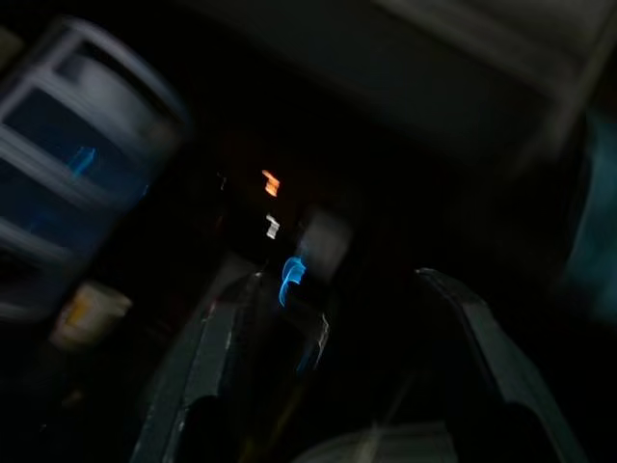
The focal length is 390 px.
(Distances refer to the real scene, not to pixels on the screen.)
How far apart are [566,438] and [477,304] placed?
30mm

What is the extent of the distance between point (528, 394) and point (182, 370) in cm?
6.3

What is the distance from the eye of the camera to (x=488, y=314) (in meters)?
0.09

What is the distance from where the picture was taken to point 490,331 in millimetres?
81

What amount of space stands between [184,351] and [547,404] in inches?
2.60

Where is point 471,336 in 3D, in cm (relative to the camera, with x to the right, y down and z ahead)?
(3.3, 2.3, 8.0)

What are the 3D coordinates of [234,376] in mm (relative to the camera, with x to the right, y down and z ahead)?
(-15, 30, 75)

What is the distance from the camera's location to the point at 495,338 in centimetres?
8.0

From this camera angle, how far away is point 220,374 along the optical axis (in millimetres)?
72

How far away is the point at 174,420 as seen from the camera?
0.211ft

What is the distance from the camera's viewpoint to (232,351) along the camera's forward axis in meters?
0.08

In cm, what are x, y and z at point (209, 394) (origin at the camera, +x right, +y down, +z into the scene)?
(-1.8, 3.1, 6.9)

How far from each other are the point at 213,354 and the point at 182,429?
0.01 meters

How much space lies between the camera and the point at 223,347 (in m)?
0.08

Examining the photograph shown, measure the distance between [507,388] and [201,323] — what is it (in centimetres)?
6.0

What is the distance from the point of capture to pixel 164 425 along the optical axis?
0.06 meters

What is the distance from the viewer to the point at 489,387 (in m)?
0.07
